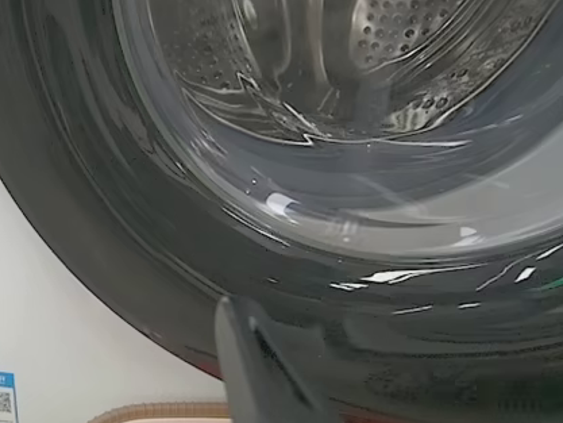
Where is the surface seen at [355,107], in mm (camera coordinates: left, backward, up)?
(-44, -449, 66)

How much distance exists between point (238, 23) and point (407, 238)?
6.74 inches

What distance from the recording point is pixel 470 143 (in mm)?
463

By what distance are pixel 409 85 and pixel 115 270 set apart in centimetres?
21.5

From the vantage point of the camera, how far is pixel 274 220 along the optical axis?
1.435 feet

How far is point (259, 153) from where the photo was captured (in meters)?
0.440

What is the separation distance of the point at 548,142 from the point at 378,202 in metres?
0.105

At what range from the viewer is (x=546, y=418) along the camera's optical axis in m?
0.402

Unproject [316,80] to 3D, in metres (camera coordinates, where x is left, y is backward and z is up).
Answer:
(-0.020, -0.437, 0.081)

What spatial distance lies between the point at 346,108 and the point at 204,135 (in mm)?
92

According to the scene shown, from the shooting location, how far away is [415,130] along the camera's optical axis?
0.460 meters

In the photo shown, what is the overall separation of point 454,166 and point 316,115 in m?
0.093

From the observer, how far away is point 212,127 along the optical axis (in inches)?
16.65

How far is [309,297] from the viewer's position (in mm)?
434

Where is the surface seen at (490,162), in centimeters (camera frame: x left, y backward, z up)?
(-12.6, -46.6, 3.1)

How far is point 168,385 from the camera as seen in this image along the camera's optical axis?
0.523 m

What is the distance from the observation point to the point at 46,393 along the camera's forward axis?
523 millimetres

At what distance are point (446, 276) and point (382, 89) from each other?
12.0cm
